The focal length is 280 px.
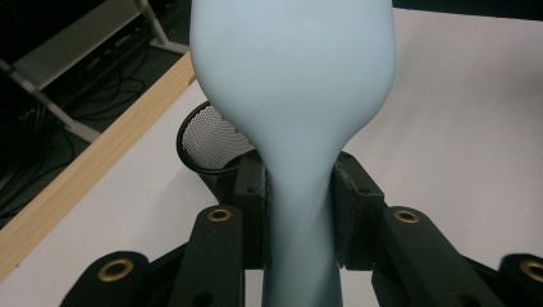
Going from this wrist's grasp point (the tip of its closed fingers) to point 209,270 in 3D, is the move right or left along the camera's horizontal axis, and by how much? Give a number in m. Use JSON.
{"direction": "left", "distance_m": 0.021}

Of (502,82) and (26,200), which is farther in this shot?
(26,200)

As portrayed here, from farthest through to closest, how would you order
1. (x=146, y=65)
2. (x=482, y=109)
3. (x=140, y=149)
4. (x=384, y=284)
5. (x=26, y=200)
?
1. (x=146, y=65)
2. (x=26, y=200)
3. (x=140, y=149)
4. (x=482, y=109)
5. (x=384, y=284)

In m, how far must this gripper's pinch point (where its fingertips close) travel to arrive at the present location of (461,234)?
0.227

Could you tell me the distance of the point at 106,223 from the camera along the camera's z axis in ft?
1.069

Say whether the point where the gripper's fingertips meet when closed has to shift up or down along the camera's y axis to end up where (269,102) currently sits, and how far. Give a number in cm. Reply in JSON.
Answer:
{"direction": "up", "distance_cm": 2.1}

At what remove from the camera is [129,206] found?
13.14 inches

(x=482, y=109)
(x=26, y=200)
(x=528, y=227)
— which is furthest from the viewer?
(x=26, y=200)

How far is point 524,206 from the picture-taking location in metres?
0.258

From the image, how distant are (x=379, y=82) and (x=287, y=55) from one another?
0.026 meters

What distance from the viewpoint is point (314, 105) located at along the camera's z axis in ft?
0.251

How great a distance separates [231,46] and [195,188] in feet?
0.917

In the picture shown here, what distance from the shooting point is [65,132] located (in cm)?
150.1

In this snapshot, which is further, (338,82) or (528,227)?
(528,227)

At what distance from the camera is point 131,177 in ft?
1.178

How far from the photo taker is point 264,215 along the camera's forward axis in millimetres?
79

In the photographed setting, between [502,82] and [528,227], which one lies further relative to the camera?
[502,82]

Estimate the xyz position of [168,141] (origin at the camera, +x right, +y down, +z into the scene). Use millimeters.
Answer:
(-142, -17, 384)

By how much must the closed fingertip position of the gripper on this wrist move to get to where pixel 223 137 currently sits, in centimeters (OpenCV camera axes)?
(-6.0, -2.4, 17.8)

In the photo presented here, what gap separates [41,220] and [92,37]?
4.976ft

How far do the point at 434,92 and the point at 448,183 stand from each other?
13.0 cm

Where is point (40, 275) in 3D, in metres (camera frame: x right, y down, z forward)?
(-0.253, 0.134, 0.303)

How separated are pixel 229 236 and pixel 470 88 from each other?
15.47 inches

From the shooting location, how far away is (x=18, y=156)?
127.7 centimetres

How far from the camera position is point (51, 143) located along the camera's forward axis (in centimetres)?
146.9

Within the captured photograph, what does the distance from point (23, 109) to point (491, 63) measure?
1982mm

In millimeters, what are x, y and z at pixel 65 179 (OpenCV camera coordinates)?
(-303, 39, 407)
